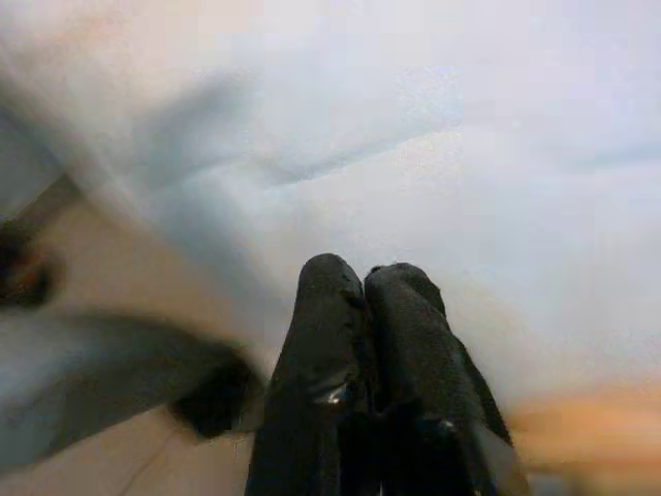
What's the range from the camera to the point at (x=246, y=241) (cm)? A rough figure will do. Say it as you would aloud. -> Twenty centimetres
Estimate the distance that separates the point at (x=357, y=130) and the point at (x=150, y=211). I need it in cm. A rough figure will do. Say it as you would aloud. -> Seventeen centimetres
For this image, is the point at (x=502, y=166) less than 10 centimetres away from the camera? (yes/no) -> No
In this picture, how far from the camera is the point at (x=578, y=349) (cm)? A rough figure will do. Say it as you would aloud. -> Eleven centimetres
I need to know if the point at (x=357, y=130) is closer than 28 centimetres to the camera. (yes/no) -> Yes
